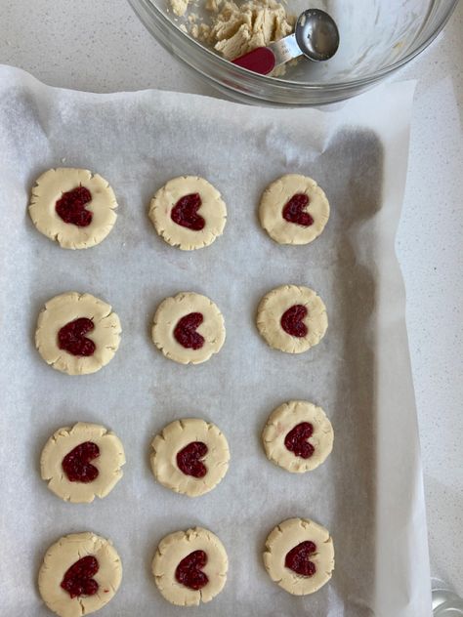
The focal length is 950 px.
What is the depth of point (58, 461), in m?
0.61
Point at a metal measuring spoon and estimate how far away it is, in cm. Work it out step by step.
Location: (296, 44)
Opposite edges: (238, 65), (337, 26)
Size in pixels = √((337 - 238)² + (65 - 26)²) = 106 px
True size ≈ 7.1 cm
Distance = focal length × true size / size in pixels = 950 × 7.1 / 106 = 63.6 cm
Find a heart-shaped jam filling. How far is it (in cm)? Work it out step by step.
Location: (81, 577)
Opposite edges: (70, 596), (93, 556)
Size in pixels = √((93 - 70)² + (596 - 556)²) = 46 px
True size ≈ 2.9 cm
Distance = focal length × true size / size in pixels = 950 × 2.9 / 46 = 59.9 cm
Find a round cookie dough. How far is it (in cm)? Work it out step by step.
Location: (62, 190)
Opposite edges: (33, 187), (112, 226)
Size in pixels = √((112 - 33)² + (226 - 187)²) = 88 px
True size ≈ 5.8 cm
Distance = focal length × true size / size in pixels = 950 × 5.8 / 88 = 62.6 cm
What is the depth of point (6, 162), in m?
0.61
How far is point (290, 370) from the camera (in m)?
0.65
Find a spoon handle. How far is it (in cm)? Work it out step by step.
Location: (270, 56)
Opposite edges: (237, 65), (298, 45)
Size in pixels = √((298 - 237)² + (65 - 45)²) = 64 px
True size ≈ 4.2 cm
Distance = focal length × true size / size in pixels = 950 × 4.2 / 64 = 62.3 cm
